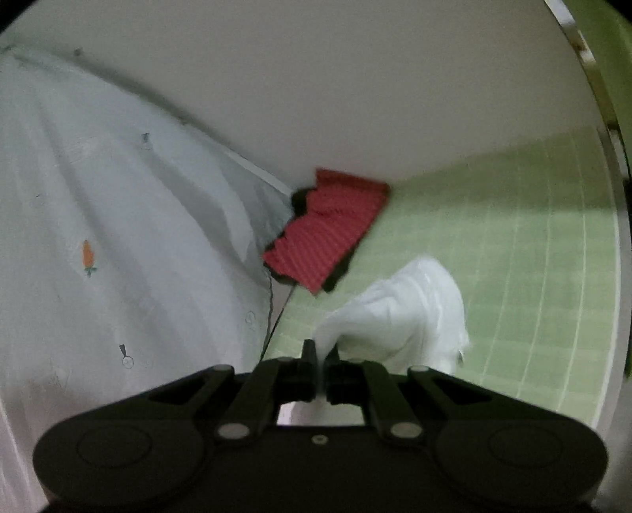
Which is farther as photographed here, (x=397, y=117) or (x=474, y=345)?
(x=397, y=117)

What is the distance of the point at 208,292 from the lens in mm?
625

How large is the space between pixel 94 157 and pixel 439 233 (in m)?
0.701

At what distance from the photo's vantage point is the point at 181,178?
60.7 cm

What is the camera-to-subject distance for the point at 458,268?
1.071ft

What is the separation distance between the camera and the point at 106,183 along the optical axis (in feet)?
1.590

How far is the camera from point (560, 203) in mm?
231

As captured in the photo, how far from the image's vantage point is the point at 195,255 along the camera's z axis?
0.614 metres

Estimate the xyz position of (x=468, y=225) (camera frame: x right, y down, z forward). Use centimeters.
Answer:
(18.4, -6.6, 33.7)

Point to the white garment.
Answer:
(403,316)

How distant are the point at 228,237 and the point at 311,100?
0.394 metres

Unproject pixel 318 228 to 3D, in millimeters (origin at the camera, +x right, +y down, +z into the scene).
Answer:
(-10, -99, 593)

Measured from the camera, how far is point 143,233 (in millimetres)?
539

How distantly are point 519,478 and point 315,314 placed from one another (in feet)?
1.707

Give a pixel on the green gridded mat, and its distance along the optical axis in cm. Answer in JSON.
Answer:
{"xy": [514, 256], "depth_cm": 26.5}

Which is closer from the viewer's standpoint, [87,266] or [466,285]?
[466,285]

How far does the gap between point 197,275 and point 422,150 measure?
51.8 centimetres

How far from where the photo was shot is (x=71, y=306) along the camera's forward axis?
42.5 centimetres

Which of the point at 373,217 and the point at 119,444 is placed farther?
the point at 373,217
